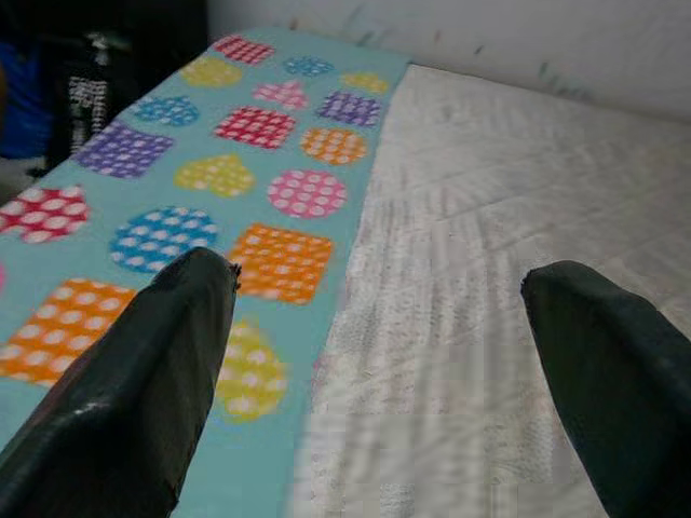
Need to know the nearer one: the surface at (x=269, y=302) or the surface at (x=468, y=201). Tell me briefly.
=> It's the surface at (x=269, y=302).
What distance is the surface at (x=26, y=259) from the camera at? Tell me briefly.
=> Approximately 21.3 inches.
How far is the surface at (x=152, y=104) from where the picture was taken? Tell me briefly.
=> Depth: 33.4 inches.
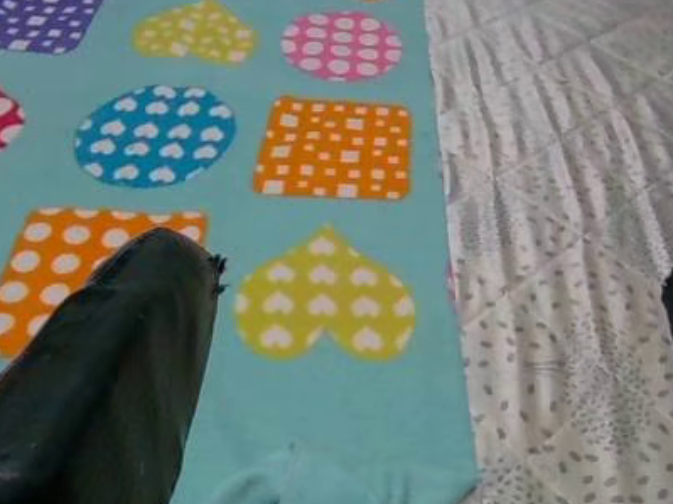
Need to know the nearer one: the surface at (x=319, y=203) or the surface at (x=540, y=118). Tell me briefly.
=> It's the surface at (x=319, y=203).
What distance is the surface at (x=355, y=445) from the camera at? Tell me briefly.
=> Approximately 16.5 inches.
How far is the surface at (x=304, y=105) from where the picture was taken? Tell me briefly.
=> Depth: 25.9 inches.
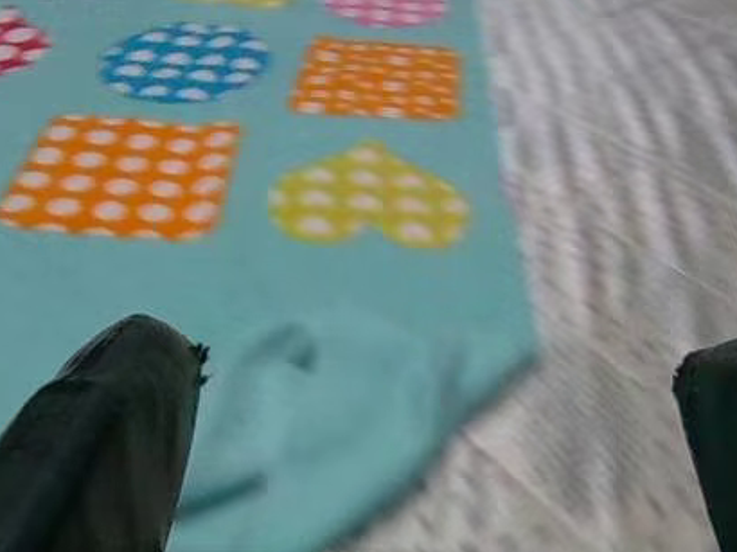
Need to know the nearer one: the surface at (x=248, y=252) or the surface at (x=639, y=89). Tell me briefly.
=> It's the surface at (x=248, y=252).
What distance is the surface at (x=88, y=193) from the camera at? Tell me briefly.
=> Approximately 18.4 inches.
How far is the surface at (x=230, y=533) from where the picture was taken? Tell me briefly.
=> Depth: 11.4 inches.
